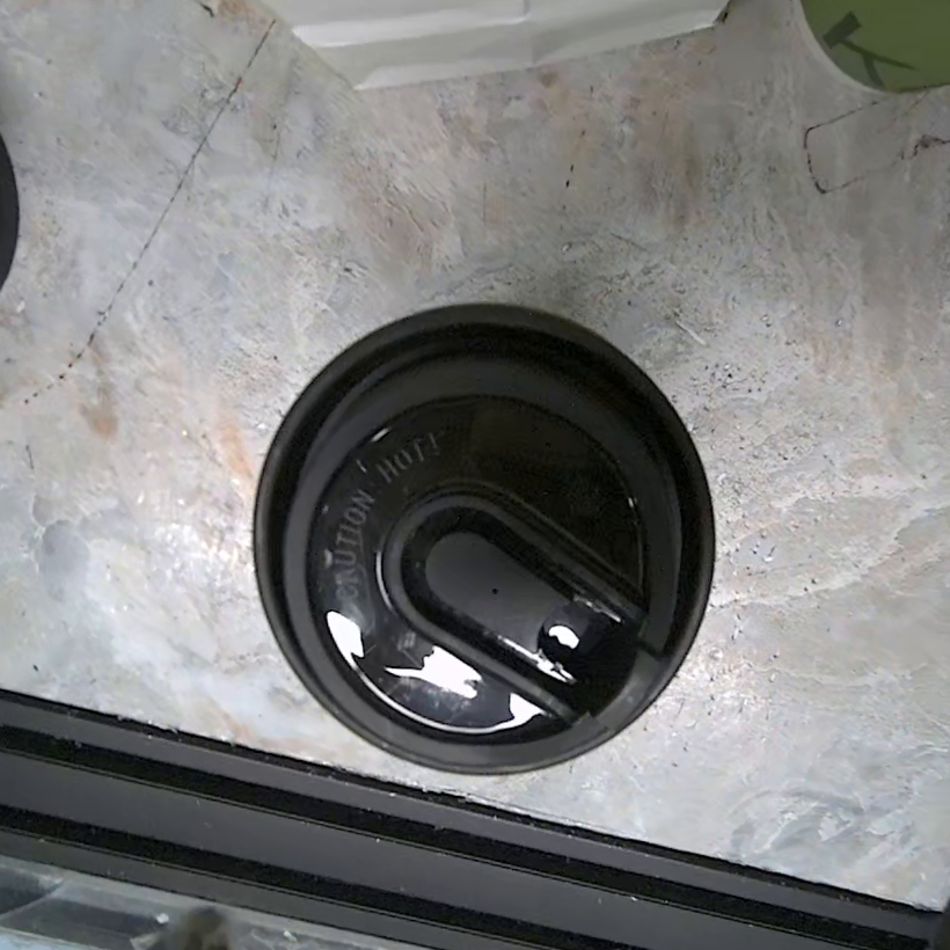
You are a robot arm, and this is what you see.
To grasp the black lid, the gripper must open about 0.09 m.
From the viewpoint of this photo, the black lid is 0.14 m away.
